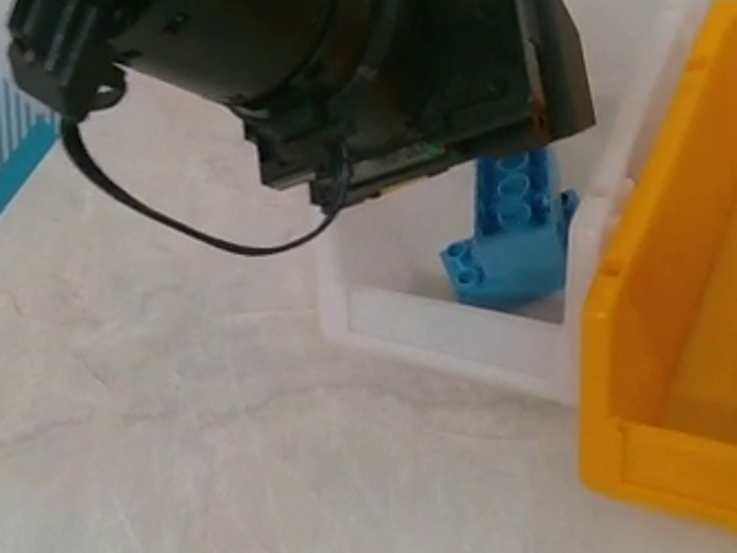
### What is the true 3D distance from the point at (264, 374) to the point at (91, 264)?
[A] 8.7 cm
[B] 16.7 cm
[B]

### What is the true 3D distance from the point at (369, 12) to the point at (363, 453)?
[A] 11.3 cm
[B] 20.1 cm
[B]

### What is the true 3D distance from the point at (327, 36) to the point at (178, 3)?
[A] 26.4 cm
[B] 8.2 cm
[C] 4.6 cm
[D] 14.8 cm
[C]

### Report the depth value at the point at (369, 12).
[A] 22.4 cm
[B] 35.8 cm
[A]

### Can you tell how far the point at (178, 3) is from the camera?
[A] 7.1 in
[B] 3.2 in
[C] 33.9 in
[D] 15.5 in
[A]

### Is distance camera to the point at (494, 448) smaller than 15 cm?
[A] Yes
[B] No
[B]

